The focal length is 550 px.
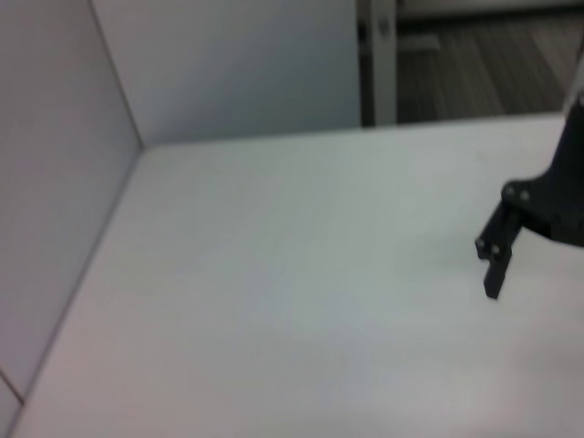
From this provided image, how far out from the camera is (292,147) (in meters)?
0.589

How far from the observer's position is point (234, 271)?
49.3 cm

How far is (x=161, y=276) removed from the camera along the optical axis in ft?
1.644

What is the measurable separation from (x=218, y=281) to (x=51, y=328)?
5.88 inches

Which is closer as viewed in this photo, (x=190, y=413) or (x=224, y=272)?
(x=190, y=413)

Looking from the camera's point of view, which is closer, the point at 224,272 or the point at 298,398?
the point at 298,398

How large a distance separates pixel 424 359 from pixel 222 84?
0.435m

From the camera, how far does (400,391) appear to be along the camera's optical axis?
1.321ft

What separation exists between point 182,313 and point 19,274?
0.502ft

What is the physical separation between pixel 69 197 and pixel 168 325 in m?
0.209

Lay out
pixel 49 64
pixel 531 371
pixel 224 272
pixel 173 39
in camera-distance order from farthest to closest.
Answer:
pixel 173 39, pixel 49 64, pixel 224 272, pixel 531 371

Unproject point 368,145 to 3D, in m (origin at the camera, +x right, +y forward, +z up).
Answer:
(0.085, 0.575, 0.079)

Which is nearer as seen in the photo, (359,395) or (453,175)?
(359,395)

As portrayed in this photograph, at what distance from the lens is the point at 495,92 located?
1.408 metres

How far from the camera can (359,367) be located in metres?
0.418

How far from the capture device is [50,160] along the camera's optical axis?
565 millimetres

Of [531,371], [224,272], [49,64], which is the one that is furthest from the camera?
[49,64]

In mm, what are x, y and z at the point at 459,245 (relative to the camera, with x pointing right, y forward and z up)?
(149, 479, -20)

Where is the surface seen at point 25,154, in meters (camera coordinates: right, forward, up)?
(-0.245, 0.527, 0.063)

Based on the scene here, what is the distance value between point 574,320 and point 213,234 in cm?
30.9

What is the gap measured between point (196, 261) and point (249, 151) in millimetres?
150

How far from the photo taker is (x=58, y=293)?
520 mm

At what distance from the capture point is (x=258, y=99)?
0.716 m
